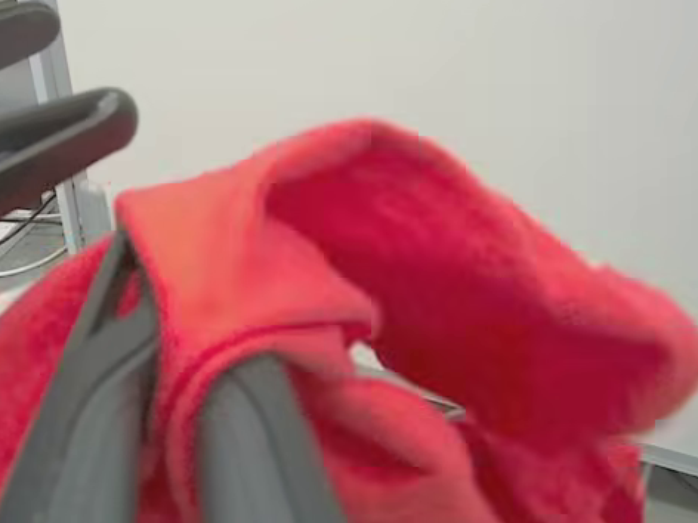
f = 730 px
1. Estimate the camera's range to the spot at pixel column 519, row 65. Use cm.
About 60.9 centimeters
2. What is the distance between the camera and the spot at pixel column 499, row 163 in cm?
About 65.5 centimeters
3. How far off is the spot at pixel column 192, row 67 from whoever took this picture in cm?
About 72.2 centimeters
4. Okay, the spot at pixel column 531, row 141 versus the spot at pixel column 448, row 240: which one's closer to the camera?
The spot at pixel column 448, row 240
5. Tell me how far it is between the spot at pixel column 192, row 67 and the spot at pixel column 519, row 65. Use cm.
About 31.6 centimeters
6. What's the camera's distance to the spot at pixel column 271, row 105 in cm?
About 71.0 centimeters
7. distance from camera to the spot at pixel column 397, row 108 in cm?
About 66.0 centimeters
